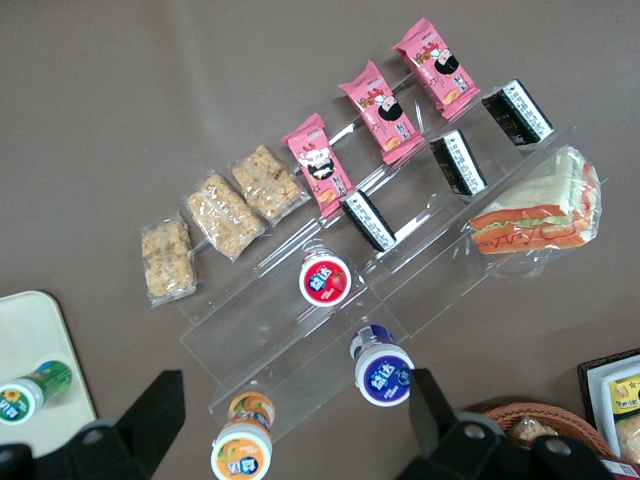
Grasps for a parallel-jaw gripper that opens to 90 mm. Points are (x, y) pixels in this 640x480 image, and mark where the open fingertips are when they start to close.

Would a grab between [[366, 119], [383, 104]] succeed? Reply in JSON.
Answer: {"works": false, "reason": "too_narrow"}

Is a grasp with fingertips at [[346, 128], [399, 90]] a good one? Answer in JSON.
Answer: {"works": true}

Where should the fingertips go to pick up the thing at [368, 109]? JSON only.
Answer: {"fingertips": [[350, 131], [409, 109]]}

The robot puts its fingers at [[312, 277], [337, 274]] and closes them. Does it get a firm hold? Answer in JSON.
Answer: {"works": false, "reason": "too_narrow"}

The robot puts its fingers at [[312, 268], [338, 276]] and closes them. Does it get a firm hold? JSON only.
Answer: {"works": false, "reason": "too_narrow"}

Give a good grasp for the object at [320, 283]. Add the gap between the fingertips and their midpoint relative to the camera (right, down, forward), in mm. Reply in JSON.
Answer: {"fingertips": [[291, 282], [357, 268]], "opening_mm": 76, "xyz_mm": [0, 40, 436]}

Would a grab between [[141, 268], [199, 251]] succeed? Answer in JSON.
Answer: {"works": true}

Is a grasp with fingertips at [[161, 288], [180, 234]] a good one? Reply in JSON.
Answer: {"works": false, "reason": "too_narrow"}

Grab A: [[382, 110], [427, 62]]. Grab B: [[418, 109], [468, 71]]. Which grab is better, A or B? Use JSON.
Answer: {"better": "B", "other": "finger_hits_object"}

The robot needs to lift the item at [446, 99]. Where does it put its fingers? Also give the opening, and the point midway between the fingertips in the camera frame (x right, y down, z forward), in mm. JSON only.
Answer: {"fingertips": [[412, 102], [458, 57]], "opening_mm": 89, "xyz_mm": [152, -219, 523]}

